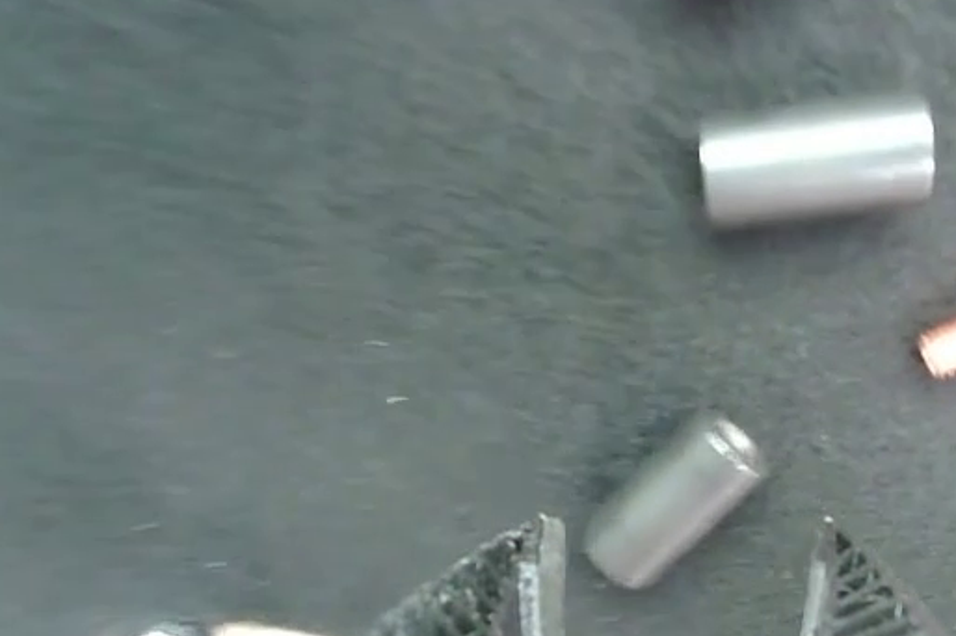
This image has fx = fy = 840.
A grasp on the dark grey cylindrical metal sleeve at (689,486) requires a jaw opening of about 0.019 metres.
